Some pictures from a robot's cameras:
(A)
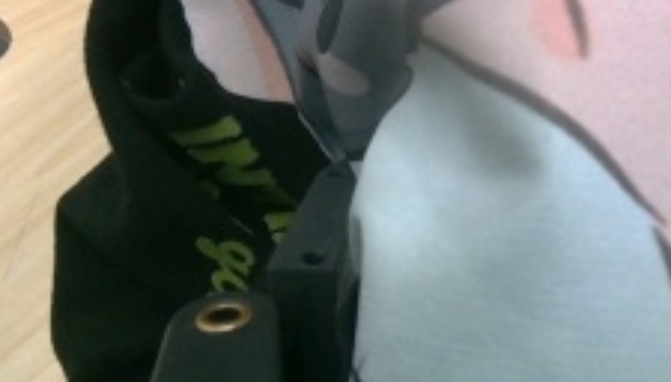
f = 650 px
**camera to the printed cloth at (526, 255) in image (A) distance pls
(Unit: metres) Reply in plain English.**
I'd estimate 0.053m.

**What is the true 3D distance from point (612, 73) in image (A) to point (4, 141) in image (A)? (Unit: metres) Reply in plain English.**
~0.331m

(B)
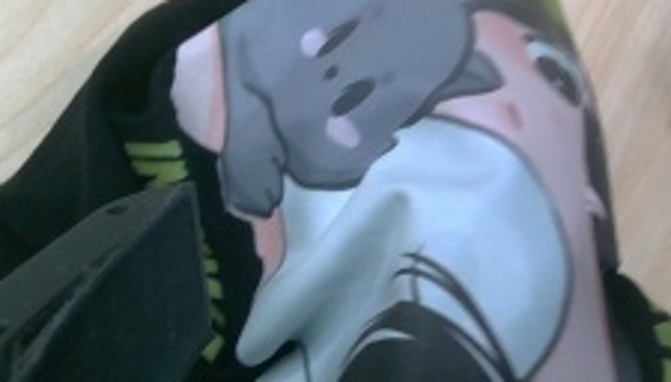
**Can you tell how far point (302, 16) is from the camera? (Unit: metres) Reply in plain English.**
It's roughly 0.153m from the lens.

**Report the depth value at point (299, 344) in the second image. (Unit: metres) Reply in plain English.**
It's roughly 0.127m from the lens.

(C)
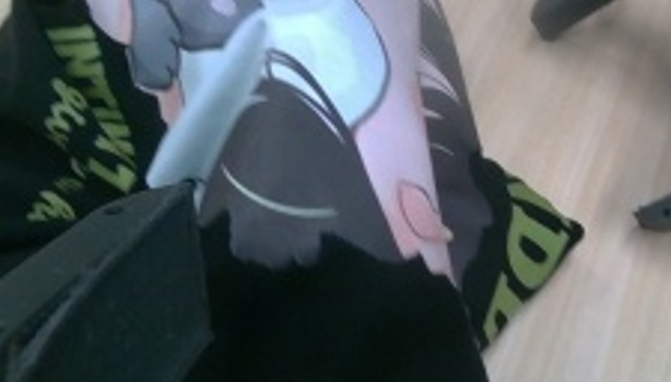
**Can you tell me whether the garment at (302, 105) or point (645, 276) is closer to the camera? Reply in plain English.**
The garment at (302, 105), I think.

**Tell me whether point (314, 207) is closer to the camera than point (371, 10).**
yes

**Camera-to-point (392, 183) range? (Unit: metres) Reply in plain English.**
Somewhere near 0.130m.

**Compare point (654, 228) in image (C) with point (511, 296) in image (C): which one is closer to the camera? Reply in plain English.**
I'd say point (511, 296) in image (C).

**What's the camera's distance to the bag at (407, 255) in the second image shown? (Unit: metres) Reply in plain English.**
0.098m from the camera.

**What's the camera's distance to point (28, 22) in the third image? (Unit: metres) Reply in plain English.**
Approximately 0.176m.

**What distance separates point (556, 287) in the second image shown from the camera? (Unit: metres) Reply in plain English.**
0.098m from the camera.

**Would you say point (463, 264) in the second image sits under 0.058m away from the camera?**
no

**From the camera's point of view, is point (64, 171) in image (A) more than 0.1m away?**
yes

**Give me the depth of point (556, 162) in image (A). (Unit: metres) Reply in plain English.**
The depth is 0.052m.

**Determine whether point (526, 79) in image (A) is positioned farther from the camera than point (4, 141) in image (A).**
no

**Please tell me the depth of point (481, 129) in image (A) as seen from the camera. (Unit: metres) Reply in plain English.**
The depth is 0.057m.

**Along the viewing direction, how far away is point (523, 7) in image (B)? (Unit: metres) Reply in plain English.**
0.143m.

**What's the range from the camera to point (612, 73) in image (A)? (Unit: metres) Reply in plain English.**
0.053m, roughly.

